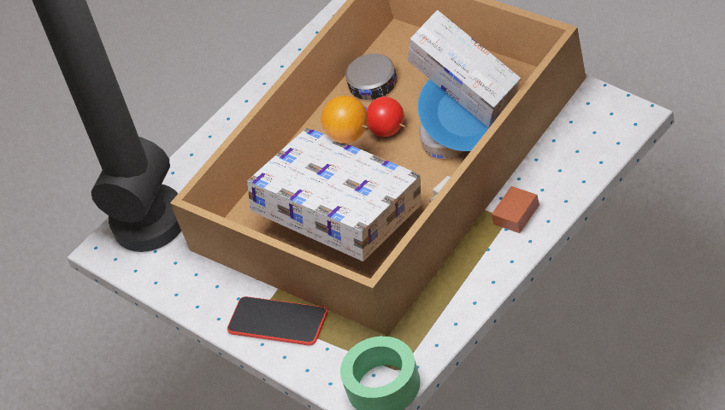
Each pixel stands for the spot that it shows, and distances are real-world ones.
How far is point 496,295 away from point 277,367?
356mm

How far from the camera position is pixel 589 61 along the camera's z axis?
438.8 centimetres

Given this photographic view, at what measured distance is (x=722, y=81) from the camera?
4.274 meters

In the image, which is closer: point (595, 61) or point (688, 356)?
point (688, 356)

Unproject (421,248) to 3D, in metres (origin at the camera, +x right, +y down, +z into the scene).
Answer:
(0.090, 0.066, 3.178)

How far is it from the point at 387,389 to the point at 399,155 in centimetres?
51.2

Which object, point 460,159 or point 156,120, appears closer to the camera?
point 460,159

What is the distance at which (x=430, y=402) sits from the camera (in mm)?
3888

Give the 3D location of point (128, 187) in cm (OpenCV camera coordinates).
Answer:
(-37.2, -2.8, 329.1)

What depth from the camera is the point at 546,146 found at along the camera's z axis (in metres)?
3.375

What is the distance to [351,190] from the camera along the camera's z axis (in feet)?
10.655

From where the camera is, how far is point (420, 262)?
10.467ft

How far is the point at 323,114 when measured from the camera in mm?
3319

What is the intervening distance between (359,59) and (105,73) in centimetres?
55.4

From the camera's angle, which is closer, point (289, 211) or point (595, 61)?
point (289, 211)

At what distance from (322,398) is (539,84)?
628 mm

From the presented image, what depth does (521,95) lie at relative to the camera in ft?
10.807
